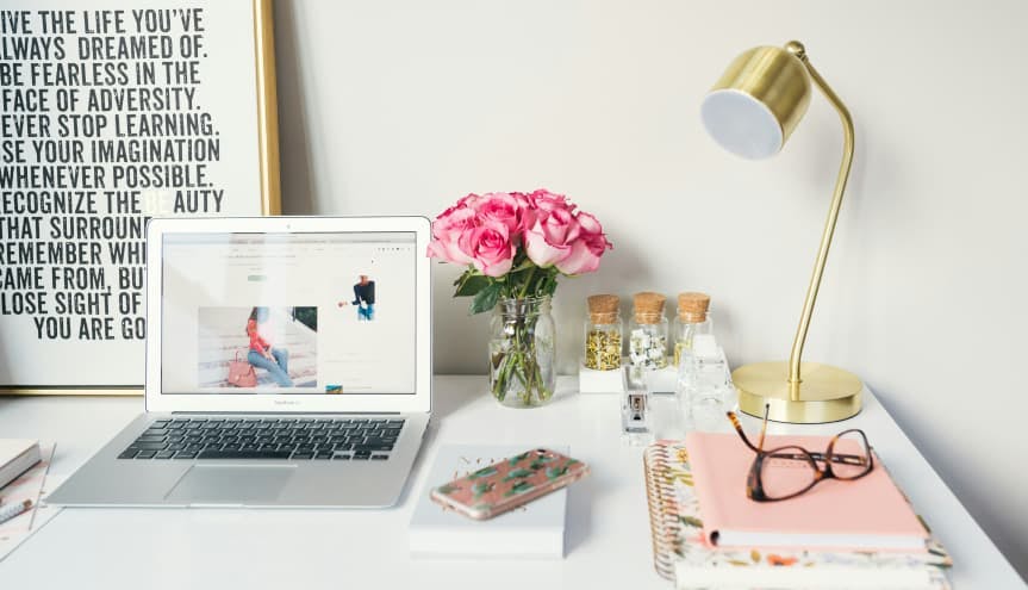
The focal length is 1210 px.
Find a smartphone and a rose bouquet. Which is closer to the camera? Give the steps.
Smartphone: at (509, 483), depth: about 109.7 cm
Rose bouquet: at (518, 275), depth: about 133.3 cm
Compare the depths: 109.7 < 133.3
Answer: smartphone
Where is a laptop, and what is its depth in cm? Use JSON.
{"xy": [276, 367], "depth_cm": 132.0}
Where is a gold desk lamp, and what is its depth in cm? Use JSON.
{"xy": [761, 134], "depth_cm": 121.1}
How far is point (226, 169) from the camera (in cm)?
141.7
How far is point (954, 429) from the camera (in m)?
1.45
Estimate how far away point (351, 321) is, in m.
1.32
